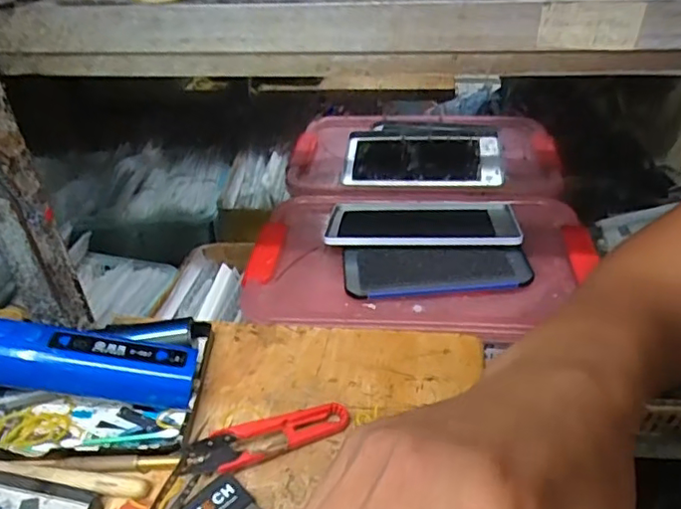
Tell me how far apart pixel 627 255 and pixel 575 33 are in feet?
0.387

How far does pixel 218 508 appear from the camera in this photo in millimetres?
316

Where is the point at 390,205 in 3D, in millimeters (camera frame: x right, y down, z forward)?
(53, -52, 617)

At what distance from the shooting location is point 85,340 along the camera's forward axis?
0.357 metres

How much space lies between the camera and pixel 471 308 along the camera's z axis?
19.59 inches

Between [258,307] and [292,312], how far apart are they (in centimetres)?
3.2

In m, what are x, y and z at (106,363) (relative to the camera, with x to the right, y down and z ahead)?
(-0.142, 0.066, 0.353)

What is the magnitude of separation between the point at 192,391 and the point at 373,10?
249 millimetres

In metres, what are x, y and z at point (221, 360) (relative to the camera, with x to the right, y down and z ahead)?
(-0.085, 0.076, 0.417)

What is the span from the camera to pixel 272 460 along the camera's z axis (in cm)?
34.6

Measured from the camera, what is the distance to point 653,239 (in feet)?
1.070

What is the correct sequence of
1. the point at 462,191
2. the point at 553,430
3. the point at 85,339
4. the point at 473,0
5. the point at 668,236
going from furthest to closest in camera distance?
the point at 462,191
the point at 85,339
the point at 668,236
the point at 473,0
the point at 553,430

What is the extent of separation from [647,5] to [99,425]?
39.0cm

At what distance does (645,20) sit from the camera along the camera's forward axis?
28.7 cm

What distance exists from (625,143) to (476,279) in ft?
0.793

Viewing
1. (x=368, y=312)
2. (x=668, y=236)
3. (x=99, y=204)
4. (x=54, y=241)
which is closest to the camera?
(x=668, y=236)

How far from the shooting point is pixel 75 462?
342mm

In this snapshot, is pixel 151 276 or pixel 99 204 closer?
pixel 151 276

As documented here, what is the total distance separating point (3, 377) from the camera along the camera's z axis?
347mm

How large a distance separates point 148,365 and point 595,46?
30.9 cm

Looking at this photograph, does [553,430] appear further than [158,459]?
No

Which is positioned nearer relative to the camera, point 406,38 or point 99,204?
point 406,38

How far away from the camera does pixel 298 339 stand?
427 millimetres
